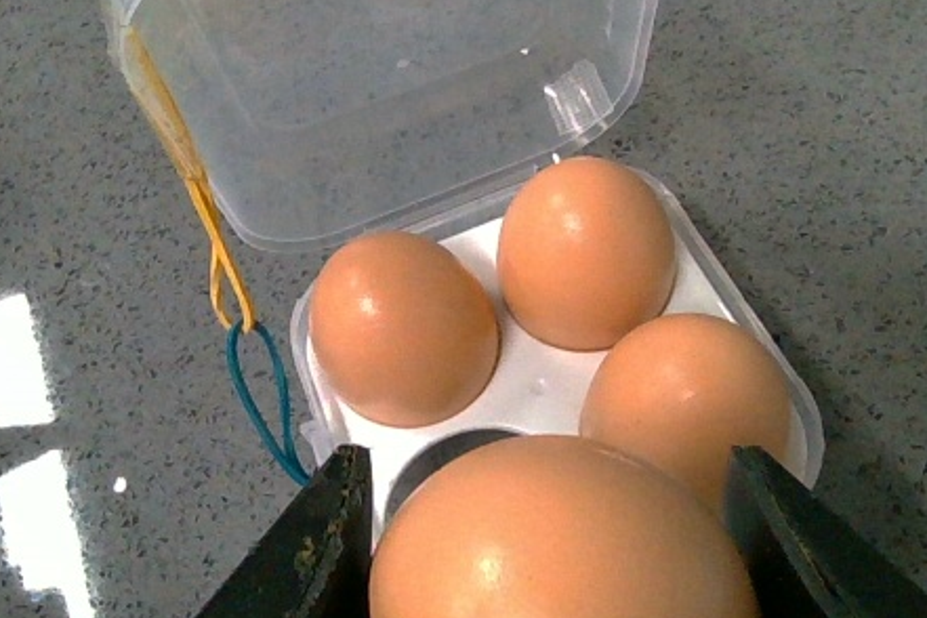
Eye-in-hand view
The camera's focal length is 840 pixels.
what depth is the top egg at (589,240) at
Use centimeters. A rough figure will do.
Maybe 18 centimeters.
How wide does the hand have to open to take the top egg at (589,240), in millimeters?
About 39 millimeters across.
